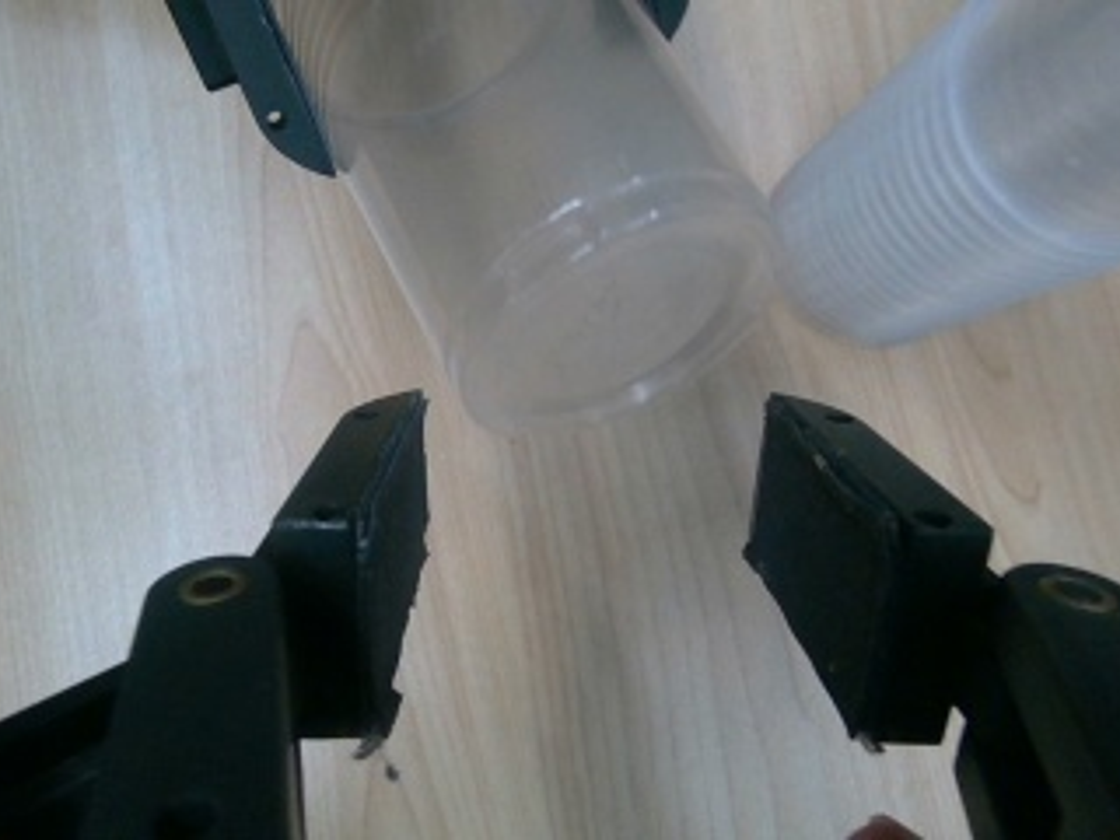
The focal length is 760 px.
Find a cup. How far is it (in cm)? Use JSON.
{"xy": [561, 201], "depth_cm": 10.3}
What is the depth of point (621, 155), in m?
0.103
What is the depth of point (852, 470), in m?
0.083
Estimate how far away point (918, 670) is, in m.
0.076
